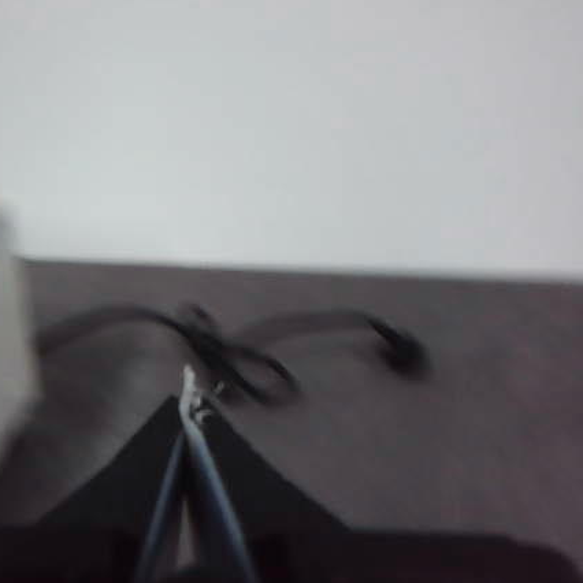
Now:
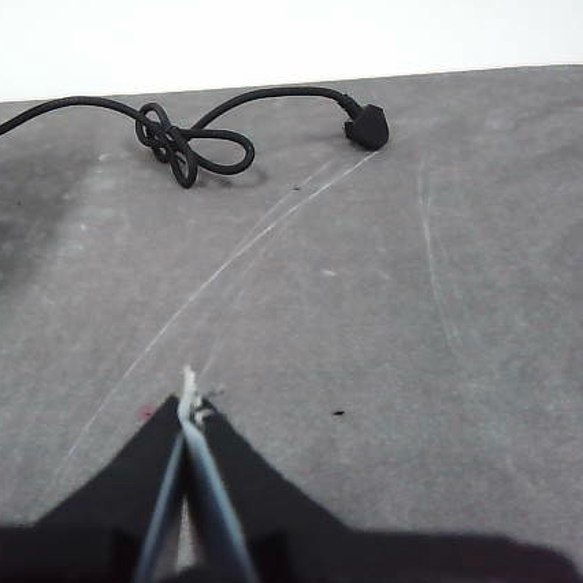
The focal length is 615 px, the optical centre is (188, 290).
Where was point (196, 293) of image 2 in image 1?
hidden
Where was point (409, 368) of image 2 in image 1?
out of view
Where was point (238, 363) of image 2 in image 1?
out of view
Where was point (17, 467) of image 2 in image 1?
out of view
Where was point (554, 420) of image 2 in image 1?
out of view
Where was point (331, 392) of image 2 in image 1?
out of view
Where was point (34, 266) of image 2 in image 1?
hidden
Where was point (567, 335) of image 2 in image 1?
out of view
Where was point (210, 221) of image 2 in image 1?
hidden
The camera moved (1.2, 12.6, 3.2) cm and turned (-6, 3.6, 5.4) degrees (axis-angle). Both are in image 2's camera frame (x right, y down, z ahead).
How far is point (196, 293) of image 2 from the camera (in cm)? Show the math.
Match in image 1: hidden, so can't triangulate
Depth ~ 37.4 cm
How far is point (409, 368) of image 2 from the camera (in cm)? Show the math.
Match in image 1: out of view, so can't triangulate
Depth ~ 30.4 cm
